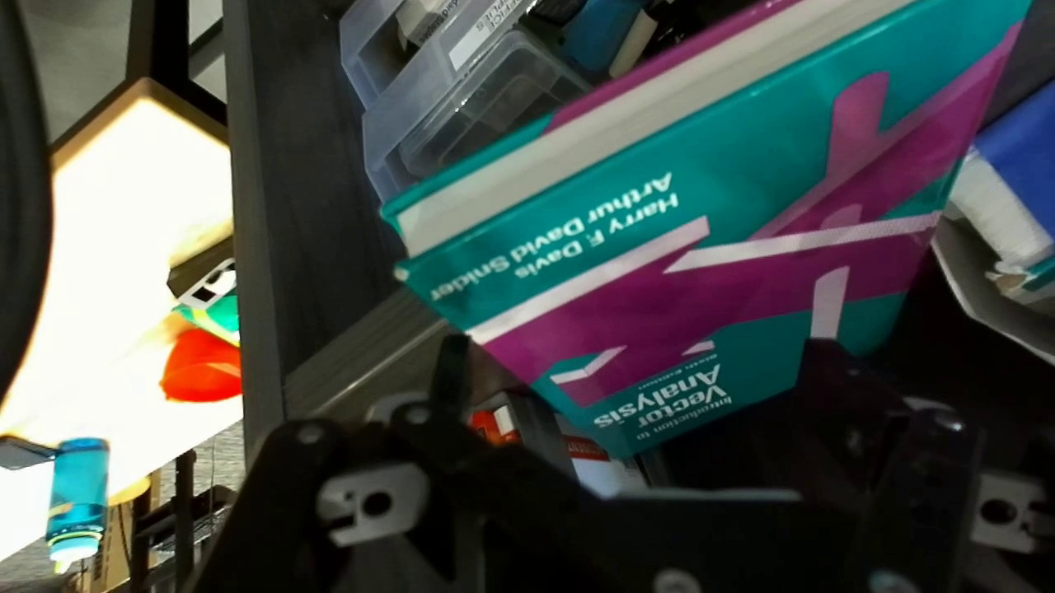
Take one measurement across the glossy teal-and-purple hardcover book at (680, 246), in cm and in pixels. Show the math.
Actual size ≈ 15.4 cm
Edge pixels: (486, 349), (998, 78)
Size in the image = √((998 - 486)² + (349 - 78)²) = 579 px
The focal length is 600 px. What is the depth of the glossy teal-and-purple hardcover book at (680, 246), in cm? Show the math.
Depth = focal length · actual size / size in the image = 600 · 15.4 / 579 = 16.0 cm
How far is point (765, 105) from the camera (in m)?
0.135
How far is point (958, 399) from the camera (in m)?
0.387
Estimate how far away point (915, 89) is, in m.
0.146
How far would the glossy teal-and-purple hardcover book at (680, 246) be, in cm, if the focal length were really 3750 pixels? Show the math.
Depth = focal length · actual size / size in the image = 3750 · 15.4 / 579 = 99.7 cm
